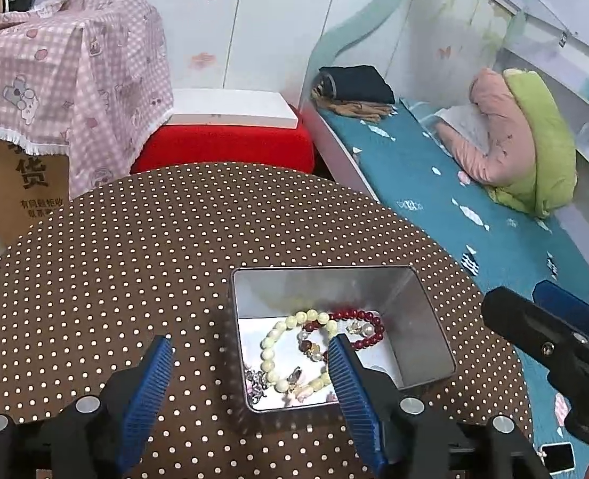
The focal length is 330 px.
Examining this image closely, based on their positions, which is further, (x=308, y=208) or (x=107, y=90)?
(x=107, y=90)

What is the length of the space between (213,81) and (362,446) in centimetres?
154.7

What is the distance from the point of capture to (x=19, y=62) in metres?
0.45

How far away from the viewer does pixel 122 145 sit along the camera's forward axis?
79.8 cm

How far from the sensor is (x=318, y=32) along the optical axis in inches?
51.03

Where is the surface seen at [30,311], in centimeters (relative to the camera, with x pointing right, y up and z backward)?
(-21.7, -5.7, -20.4)

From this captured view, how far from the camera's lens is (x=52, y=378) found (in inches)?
6.91

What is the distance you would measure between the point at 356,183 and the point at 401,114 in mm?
715

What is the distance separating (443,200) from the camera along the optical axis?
1.06 m

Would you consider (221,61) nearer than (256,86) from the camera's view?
Yes

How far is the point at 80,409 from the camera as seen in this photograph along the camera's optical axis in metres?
0.06

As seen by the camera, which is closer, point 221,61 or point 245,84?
point 221,61

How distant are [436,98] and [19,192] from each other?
197.6 cm

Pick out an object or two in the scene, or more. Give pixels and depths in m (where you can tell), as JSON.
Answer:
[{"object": "dark red bead bracelet", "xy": [369, 317]}, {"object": "open metal tin", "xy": [422, 317], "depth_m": 0.232}, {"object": "pale bead bracelet", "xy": [278, 333]}]

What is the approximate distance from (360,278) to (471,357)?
16.2 centimetres

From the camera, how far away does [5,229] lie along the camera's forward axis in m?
0.76

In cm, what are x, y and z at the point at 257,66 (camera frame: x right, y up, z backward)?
(-14.7, 79.8, -136.4)

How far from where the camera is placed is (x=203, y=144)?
1190 mm
